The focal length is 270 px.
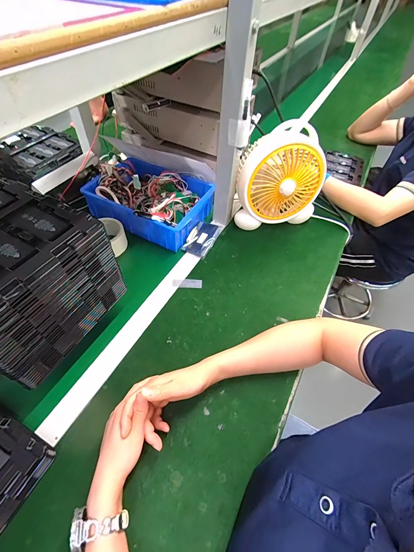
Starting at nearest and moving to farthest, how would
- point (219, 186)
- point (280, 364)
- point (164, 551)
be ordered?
1. point (164, 551)
2. point (280, 364)
3. point (219, 186)

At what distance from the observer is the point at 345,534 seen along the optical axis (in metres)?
0.20

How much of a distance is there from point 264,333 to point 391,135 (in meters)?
0.95

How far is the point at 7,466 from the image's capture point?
36.1 centimetres

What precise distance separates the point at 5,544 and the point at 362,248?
3.674ft

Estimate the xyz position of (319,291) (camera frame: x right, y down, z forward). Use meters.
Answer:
(0.253, 0.035, 0.598)

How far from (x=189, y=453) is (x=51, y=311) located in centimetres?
29.5

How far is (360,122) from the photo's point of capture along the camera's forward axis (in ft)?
3.15

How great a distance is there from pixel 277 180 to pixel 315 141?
0.12 metres

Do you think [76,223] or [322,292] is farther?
[322,292]

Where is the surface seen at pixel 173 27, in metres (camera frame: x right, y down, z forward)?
(-0.043, -0.314, 0.336)

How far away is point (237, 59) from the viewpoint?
17.82 inches

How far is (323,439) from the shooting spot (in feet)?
0.92

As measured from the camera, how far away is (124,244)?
0.66 metres

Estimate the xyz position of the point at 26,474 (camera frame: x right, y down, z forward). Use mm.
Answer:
(-242, 267, 358)

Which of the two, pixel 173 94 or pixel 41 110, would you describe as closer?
pixel 41 110

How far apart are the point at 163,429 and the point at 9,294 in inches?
11.30

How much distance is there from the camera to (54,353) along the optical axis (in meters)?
0.41

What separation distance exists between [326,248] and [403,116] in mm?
622

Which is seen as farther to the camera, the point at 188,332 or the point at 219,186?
the point at 219,186

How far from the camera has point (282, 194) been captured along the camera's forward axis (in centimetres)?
63.3

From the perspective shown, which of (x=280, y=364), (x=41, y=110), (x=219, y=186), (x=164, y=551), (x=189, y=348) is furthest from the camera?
(x=219, y=186)

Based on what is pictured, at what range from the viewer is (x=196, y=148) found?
0.75 metres
